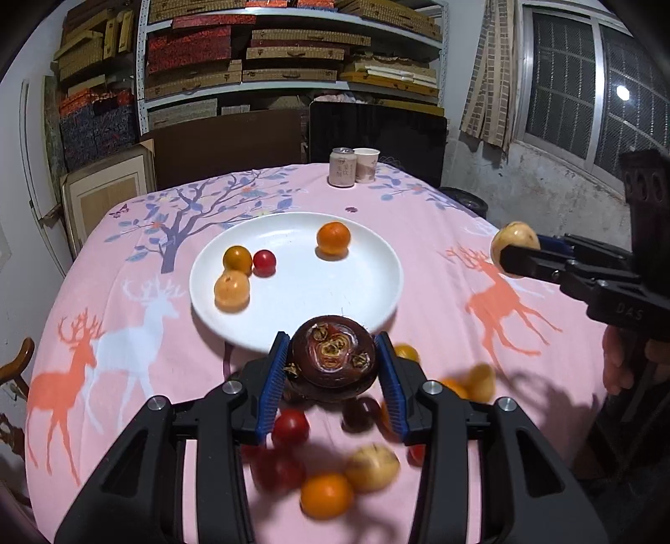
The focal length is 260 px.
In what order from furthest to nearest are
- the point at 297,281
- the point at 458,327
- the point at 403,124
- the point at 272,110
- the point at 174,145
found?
1. the point at 403,124
2. the point at 272,110
3. the point at 174,145
4. the point at 297,281
5. the point at 458,327

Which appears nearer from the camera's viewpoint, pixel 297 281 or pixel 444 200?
pixel 297 281

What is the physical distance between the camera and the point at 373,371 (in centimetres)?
10.5

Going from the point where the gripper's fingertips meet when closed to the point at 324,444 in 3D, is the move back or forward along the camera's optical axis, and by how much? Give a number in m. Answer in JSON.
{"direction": "forward", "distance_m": 0.047}

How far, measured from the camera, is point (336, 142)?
1320mm

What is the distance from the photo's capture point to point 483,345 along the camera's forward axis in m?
0.247

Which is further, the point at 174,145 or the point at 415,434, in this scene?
the point at 174,145

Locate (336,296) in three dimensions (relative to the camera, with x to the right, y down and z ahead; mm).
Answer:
(6, 25, 305)

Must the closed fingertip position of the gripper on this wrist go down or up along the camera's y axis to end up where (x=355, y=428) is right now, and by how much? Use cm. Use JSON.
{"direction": "down", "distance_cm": 8.9}

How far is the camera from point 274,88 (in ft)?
3.599

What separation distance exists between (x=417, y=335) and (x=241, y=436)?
243 millimetres

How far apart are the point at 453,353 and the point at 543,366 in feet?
0.444

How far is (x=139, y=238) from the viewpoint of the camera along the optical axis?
1.294 feet

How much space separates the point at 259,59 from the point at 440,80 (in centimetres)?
130.6

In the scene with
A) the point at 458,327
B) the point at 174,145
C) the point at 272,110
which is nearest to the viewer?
the point at 458,327

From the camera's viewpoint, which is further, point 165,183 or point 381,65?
point 381,65

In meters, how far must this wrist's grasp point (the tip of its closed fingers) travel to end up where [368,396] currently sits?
0.092

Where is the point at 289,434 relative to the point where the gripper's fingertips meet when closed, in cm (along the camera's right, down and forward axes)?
(-3.1, 8.5, 3.6)

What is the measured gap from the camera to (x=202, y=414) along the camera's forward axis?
6.2 centimetres

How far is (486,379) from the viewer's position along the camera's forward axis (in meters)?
0.190

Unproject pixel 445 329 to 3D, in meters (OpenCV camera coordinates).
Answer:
(0.133, 0.063, 0.276)

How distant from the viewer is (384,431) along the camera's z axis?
0.188m

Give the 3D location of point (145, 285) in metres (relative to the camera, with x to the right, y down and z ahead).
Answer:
(-0.265, 0.013, 0.298)

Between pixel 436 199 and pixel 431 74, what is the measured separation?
1483mm

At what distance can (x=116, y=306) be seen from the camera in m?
0.253

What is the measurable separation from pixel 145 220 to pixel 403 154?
60.70 inches

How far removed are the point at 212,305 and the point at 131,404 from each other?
14.7 centimetres
